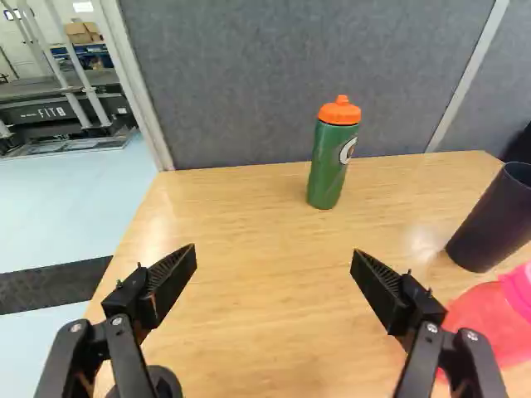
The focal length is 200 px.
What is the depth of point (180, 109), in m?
0.480
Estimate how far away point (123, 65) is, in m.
0.394
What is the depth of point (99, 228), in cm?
131.7
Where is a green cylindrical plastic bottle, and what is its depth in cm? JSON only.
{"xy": [328, 165], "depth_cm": 36.6}
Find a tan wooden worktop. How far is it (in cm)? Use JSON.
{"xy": [257, 298], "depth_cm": 29.6}
